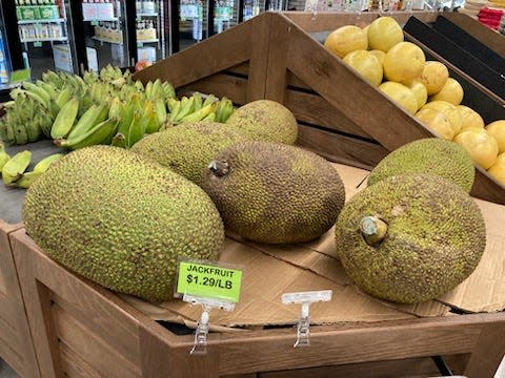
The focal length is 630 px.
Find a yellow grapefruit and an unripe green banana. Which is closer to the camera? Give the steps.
Yellow grapefruit: pixel (346, 40), depth ≈ 174.8 cm
Unripe green banana: pixel (93, 135), depth ≈ 157.8 cm
Comparison: 157.8 < 174.8
Answer: unripe green banana
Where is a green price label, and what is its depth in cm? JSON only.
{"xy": [208, 280], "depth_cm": 104.0}
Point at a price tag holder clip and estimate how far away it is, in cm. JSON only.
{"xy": [305, 311], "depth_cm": 107.0}
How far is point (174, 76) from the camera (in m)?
2.095
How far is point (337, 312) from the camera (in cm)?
111.4
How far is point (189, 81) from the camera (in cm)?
206.4
